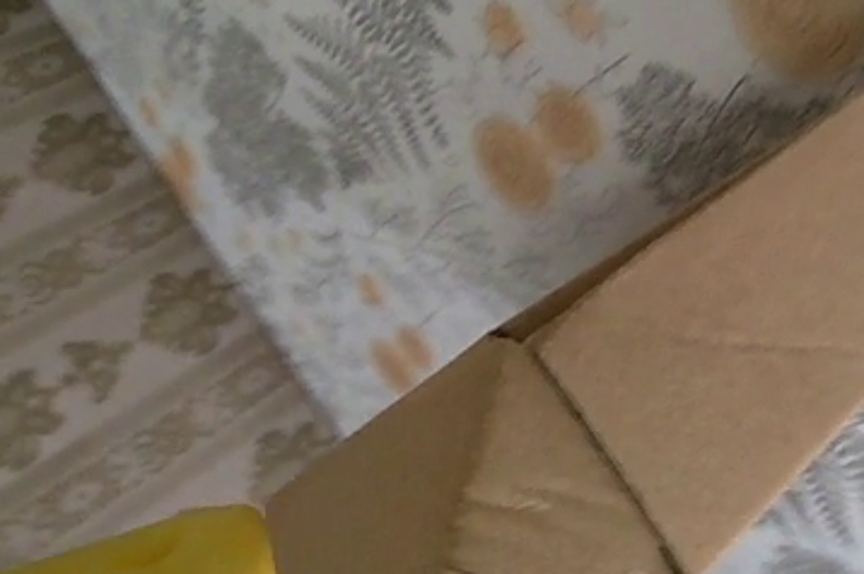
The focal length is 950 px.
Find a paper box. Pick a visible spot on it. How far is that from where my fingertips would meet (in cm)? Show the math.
Where the fingertips would meet: pixel (583, 548), depth ≈ 9.3 cm
Paper box: pixel (582, 461), depth ≈ 12.4 cm
Forward = object depth − fingertip depth = 12.4 − 9.3 = 3.1 cm
Right of the fingertips ≈ 0.0 cm
Down from the fingertips ≈ 0.0 cm
Distance = √(forward² + right² + down²) = √(3.1² + 0.0² + 0.0²) = 3.1 cm
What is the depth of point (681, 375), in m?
0.134
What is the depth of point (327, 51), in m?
0.410
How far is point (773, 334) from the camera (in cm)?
14.4
